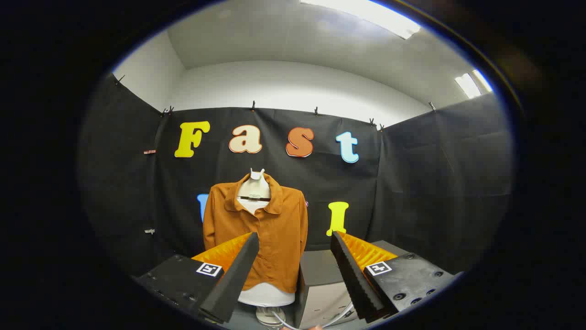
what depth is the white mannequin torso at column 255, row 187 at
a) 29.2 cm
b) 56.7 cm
b) 56.7 cm
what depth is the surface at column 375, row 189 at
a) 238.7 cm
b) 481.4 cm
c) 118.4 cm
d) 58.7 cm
c) 118.4 cm
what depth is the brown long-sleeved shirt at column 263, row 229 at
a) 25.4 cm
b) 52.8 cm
b) 52.8 cm
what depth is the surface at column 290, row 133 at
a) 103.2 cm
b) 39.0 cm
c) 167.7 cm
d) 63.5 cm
a) 103.2 cm
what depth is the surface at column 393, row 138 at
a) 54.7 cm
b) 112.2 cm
b) 112.2 cm
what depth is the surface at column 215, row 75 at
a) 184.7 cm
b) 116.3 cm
b) 116.3 cm
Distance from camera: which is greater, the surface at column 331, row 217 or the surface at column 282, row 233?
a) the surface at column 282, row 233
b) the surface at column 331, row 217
b) the surface at column 331, row 217
